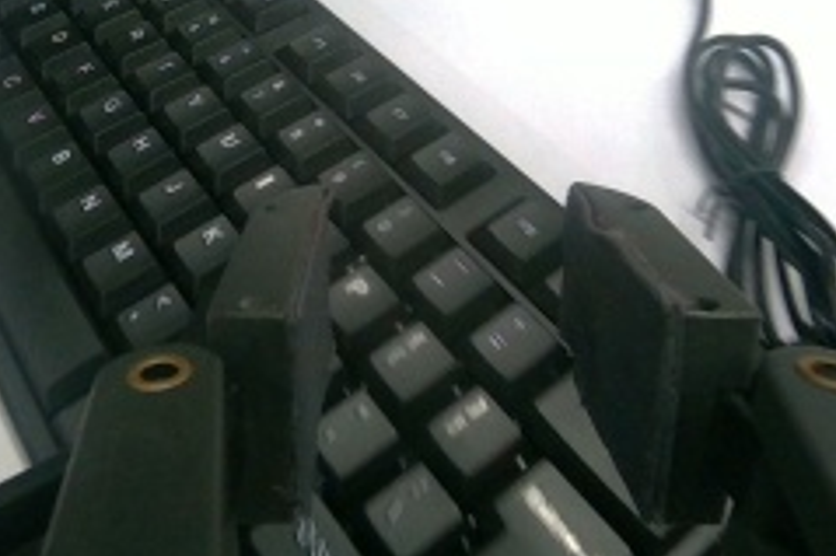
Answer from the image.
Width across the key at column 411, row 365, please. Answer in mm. That'd be about 14 millimetres.
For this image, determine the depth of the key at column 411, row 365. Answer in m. 0.155 metres, roughly.
